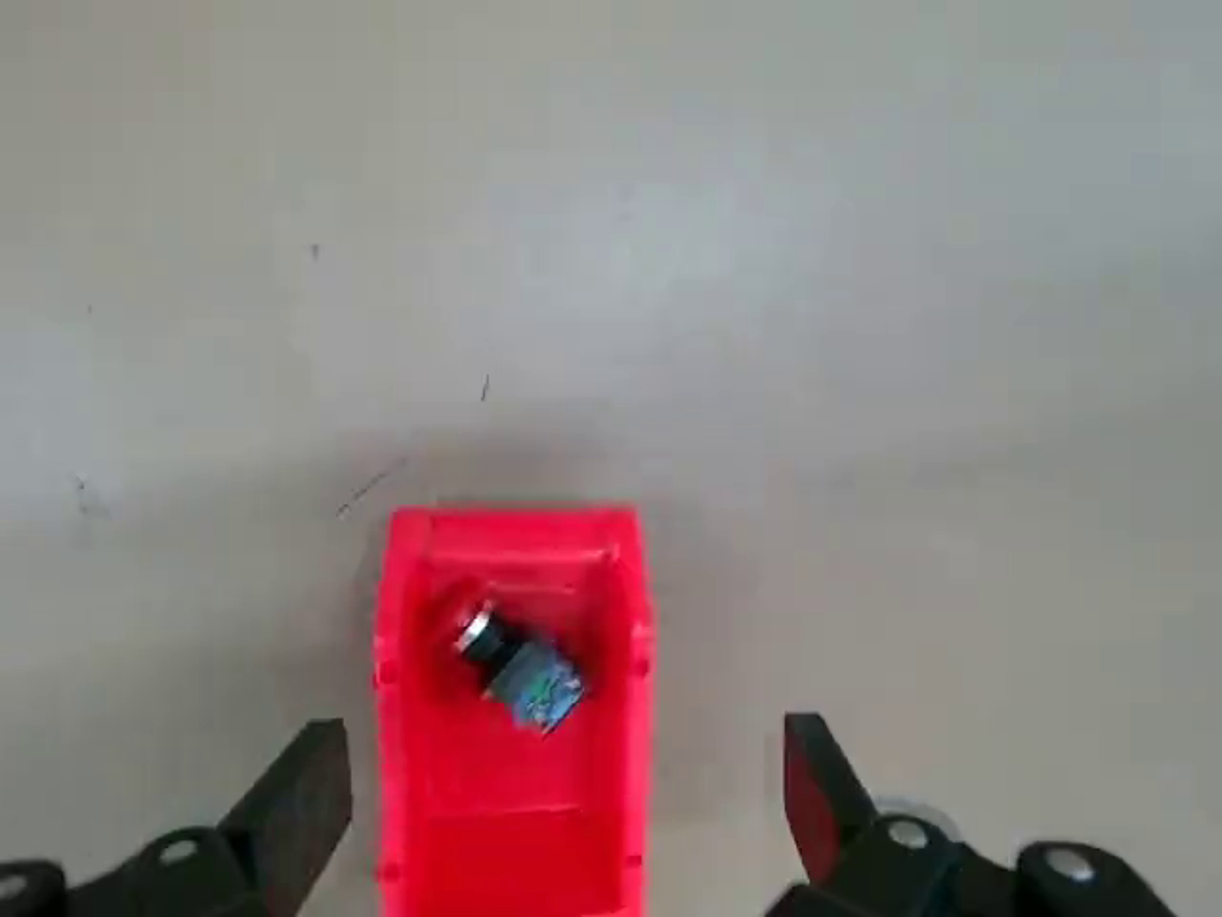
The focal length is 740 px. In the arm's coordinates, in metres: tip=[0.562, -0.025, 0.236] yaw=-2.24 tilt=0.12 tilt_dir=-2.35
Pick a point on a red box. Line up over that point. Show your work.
Red box: pixel (506, 820)
Where the gripper would land: (548, 524)
Gap right in the picture: about -0.024 m
Gap up in the picture: about -0.152 m
Picture right, in the arm's axes = (cos(yaw), sin(yaw)) = (cos(-2.24), sin(-2.24)) = (-0.620, -0.784)
Picture up, in the arm's axes = (-sin(yaw), cos(yaw)) = (0.784, -0.620)
Move = gap right * picture right + gap up * picture up = -0.024 * (-0.620, -0.784) + (-0.152) * (0.784, -0.620) = (-0.104, 0.113) m
New position = tip + move = (0.562, -0.025) + (-0.104, 0.113) = (0.458, 0.088) m
Length of the move = sqrt((-0.104)^2 + 0.113^2) = 0.154 m
Lined up already (within 0.02 m)? 0.154 >= 0.02, so no
